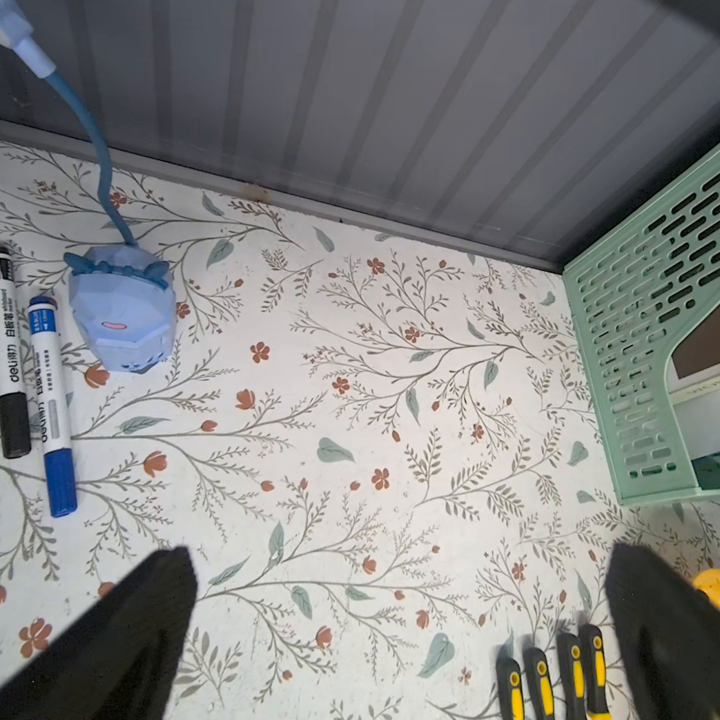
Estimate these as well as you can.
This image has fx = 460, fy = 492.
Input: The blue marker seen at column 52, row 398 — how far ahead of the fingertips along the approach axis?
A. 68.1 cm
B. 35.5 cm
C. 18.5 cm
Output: C
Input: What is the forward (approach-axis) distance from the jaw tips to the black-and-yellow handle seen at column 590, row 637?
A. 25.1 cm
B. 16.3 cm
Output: B
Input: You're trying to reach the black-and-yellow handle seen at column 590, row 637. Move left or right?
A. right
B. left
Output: A
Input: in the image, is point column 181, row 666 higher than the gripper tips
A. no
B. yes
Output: A
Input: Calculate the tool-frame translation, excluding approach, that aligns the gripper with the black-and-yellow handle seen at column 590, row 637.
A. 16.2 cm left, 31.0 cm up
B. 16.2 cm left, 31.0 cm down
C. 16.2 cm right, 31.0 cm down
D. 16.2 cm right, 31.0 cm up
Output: C
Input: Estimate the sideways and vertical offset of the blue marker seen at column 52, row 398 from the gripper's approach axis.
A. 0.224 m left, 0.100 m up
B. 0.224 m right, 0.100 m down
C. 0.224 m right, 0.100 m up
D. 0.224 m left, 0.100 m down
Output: D
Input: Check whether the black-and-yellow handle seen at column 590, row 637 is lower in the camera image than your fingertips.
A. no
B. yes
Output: B
